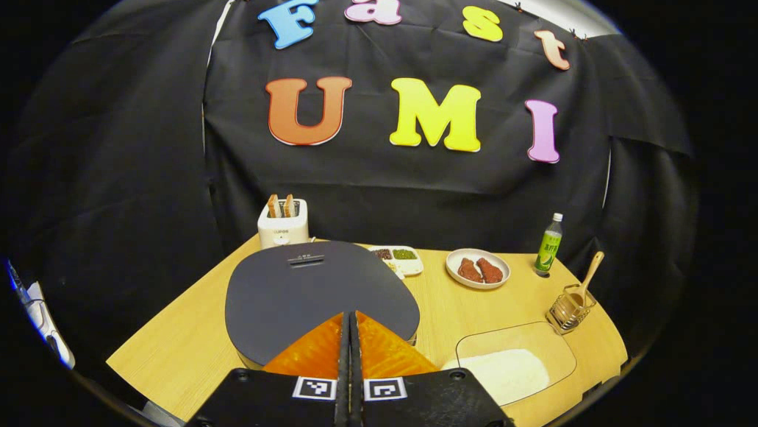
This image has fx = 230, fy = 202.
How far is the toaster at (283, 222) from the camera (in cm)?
56.4
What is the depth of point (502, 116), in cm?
72.8
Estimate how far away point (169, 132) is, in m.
0.59
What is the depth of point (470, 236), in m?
0.91
